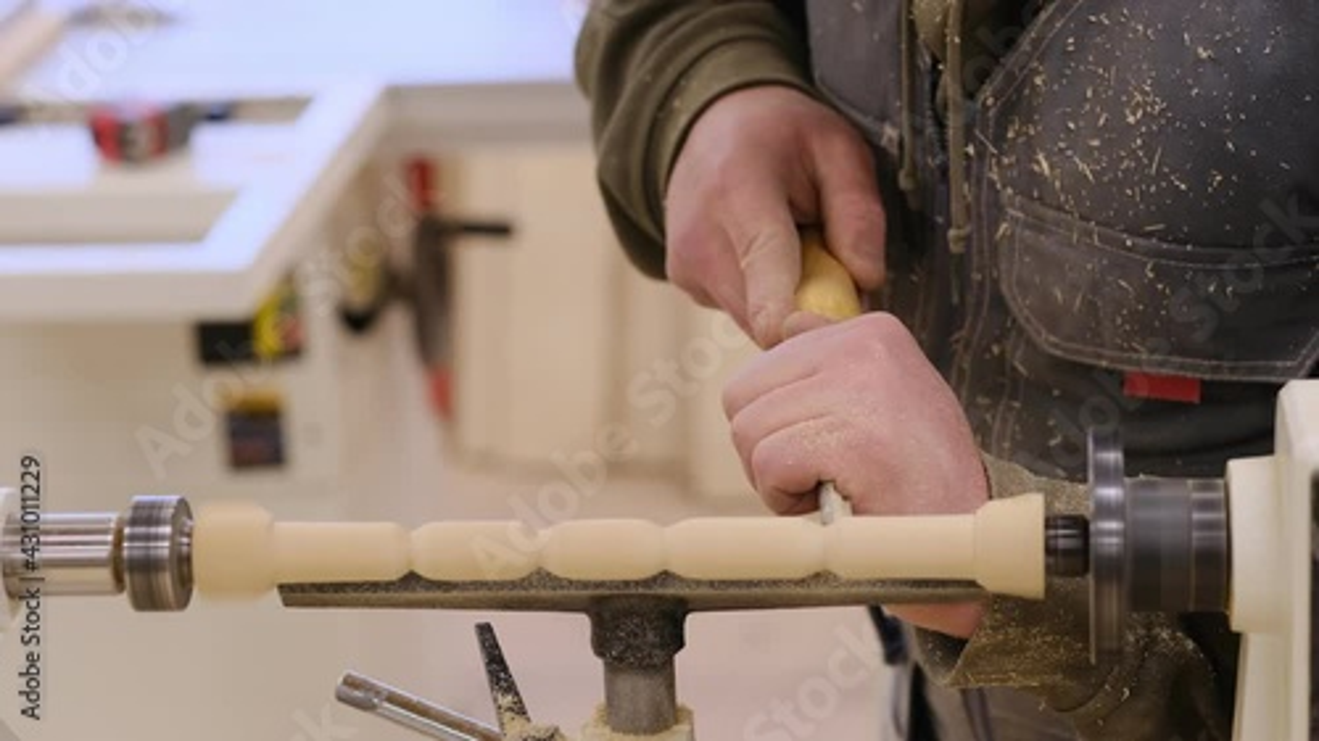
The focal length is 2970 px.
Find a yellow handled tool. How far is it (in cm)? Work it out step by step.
Pixel: (834, 307)
Endpoints: (819, 230), (834, 518)
Apparent span = √((834 - 819)² + (518 - 230)²) = 288 px
True span ≈ 13.6 cm
Depth = focal length × true span / apparent span = 2970 × 13.6 / 288 = 140.2 cm
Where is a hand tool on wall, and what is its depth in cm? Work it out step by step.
Pixel: (420, 280)
Endpoints: (428, 159), (436, 410)
Apparent span = √((436 - 428)² + (410 - 159)²) = 251 px
True span ≈ 25.4 cm
Depth = focal length × true span / apparent span = 2970 × 25.4 / 251 = 300.5 cm
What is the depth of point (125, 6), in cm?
255.8
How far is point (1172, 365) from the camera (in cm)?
132.7
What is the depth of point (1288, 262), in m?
1.299
